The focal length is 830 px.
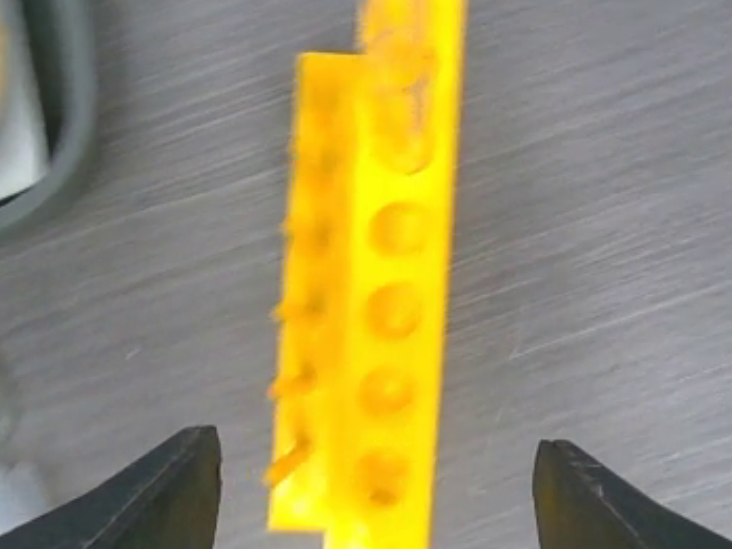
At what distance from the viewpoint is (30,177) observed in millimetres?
383

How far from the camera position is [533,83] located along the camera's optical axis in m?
0.42

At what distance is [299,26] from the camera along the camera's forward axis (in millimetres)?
430

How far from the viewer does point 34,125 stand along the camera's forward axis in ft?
1.29

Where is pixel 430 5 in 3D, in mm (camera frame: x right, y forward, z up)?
(25, 330, 103)

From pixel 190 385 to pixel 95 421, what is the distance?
0.05 metres

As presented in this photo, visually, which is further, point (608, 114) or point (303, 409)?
point (608, 114)

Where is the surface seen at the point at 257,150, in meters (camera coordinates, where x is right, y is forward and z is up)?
(-0.054, 0.423, 0.061)

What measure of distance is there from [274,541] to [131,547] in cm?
31.1

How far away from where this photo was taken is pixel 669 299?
401mm

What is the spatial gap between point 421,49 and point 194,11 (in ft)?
0.52

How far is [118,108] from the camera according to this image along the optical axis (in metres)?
0.43

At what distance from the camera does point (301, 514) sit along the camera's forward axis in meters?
0.39

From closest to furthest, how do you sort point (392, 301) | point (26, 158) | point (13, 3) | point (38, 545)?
point (38, 545) < point (392, 301) < point (26, 158) < point (13, 3)

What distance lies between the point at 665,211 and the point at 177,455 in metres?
0.34

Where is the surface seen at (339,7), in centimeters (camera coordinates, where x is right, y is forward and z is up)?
(-1.3, 43.1, 13.3)

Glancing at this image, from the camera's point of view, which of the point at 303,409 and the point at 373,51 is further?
the point at 303,409

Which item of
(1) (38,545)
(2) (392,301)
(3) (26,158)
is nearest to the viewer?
(1) (38,545)

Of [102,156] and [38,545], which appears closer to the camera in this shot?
[38,545]

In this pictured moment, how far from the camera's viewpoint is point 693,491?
0.39 metres

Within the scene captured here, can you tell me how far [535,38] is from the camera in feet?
1.39

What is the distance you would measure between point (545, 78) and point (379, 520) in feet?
0.78

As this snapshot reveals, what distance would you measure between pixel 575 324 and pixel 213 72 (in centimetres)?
22.1
